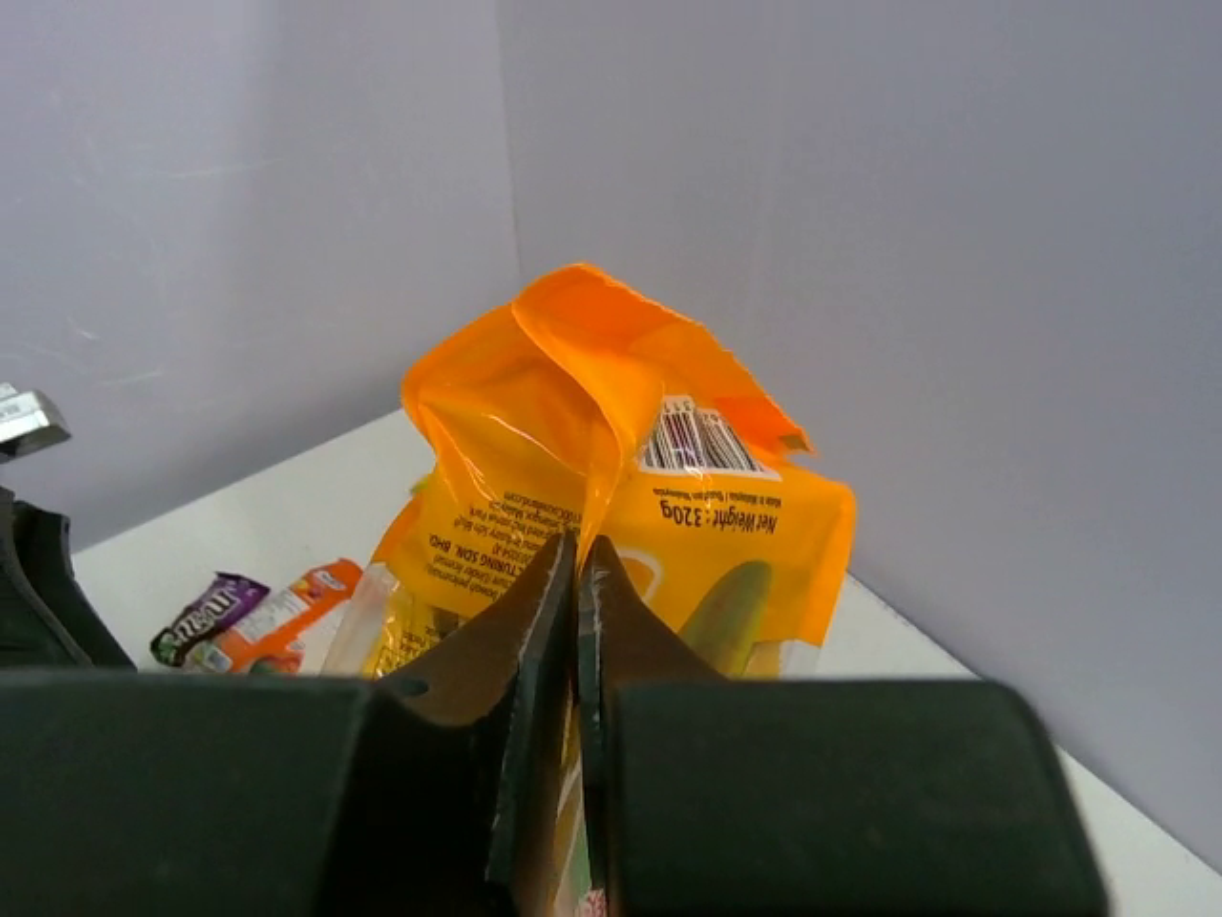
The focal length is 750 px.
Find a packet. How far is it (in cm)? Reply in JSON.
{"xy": [231, 597], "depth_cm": 72.9}
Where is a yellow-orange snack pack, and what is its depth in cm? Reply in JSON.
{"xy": [583, 409], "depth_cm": 15.3}
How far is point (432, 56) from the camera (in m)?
0.787
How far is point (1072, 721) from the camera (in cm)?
63.0
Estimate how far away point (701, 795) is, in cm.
3.0
